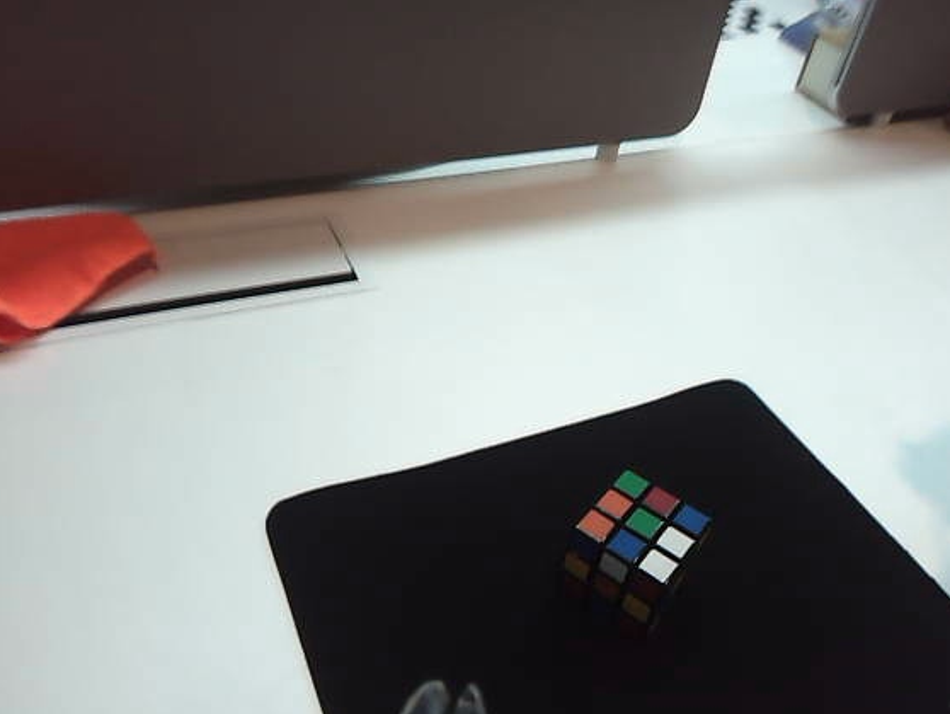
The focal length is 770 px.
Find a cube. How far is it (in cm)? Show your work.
Position in the image: (637, 539)
Opposite edges: (594, 612), (665, 489)
Size in pixels = sqrt((665 - 594)**2 + (612 - 489)**2) = 142 px
Actual size ~ 7.9 cm
Depth = focal length * actual size / size in pixels = 770 * 7.9 / 142 = 42.8 cm
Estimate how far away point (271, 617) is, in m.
0.418
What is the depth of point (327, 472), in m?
0.493
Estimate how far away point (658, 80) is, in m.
0.780
